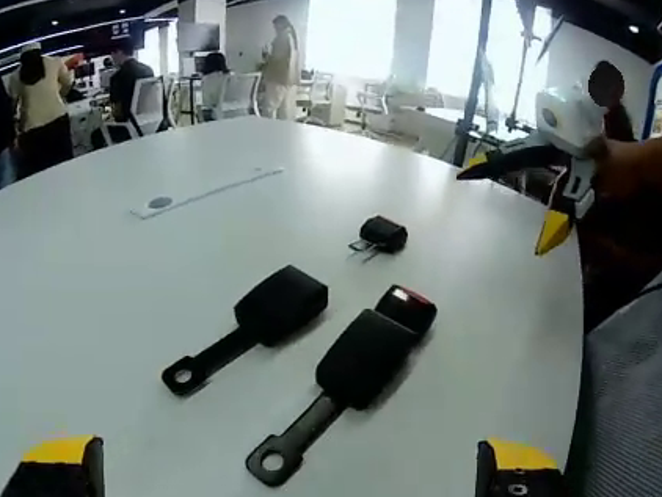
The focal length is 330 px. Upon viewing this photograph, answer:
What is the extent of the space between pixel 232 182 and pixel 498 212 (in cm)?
49.8

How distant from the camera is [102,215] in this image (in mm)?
403

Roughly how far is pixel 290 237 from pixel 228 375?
0.207m

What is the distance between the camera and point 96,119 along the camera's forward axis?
6.146 feet

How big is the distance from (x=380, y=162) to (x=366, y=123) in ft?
11.344

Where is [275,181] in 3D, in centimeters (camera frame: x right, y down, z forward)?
(-9.3, -11.7, 55.8)

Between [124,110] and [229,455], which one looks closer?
[229,455]

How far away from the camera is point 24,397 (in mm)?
152

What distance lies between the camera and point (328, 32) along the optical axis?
14.791ft

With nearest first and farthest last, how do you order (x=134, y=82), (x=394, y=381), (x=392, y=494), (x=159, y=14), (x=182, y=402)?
(x=392, y=494), (x=182, y=402), (x=394, y=381), (x=134, y=82), (x=159, y=14)

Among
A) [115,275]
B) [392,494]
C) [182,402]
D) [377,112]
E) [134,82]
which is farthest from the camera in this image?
[377,112]

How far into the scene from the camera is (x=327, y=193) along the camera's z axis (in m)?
0.533

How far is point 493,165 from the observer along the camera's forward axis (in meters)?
0.336

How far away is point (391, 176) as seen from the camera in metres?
0.667

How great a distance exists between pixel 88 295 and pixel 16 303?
0.095m

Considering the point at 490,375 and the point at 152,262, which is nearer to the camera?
the point at 490,375

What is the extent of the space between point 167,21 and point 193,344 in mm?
6813

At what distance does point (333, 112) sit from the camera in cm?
386.9

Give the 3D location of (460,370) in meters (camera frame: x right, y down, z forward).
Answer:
(0.113, 0.100, 0.253)

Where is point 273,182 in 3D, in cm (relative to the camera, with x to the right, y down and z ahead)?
(-9.5, -11.3, 55.1)

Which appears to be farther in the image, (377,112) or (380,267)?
(377,112)

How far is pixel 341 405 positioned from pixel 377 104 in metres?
4.053

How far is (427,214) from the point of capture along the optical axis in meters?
0.523
